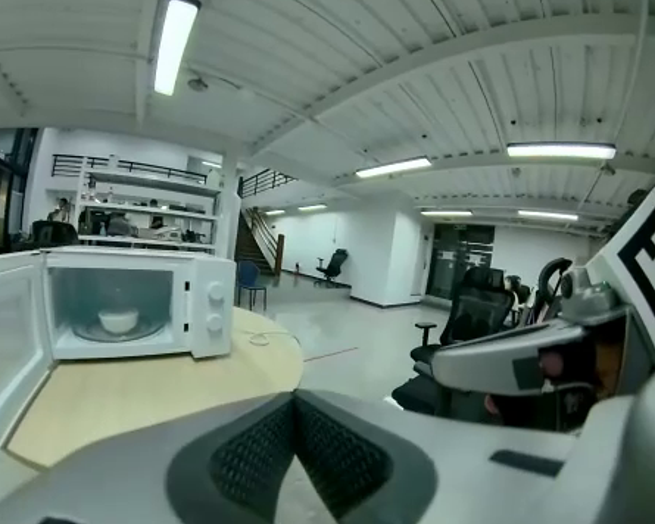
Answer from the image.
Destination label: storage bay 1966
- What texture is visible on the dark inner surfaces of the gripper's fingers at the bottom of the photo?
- The dark inner surfaces have a bumpy, grid-like texture.
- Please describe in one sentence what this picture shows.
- A wide-angle view from a gripper shows an open white microwave with a bowl inside it on a pale wooden table, in a large white room with office chairs, shelves and a staircase.
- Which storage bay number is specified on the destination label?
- Storage bay 1966
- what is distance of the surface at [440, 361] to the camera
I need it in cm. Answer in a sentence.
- Measured from the camera, the surface at [440, 361] is 15 centimetres away.
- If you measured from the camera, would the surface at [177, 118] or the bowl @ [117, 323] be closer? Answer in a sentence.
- Out of the surface at [177, 118] and the bowl @ [117, 323], closest to the camera is the bowl @ [117, 323].
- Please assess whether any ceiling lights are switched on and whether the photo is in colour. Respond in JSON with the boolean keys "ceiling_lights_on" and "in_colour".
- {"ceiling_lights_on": true, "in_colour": true}
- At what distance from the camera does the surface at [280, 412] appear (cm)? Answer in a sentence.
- The surface at [280, 412] has a depth from the camera of 8 centimetres.
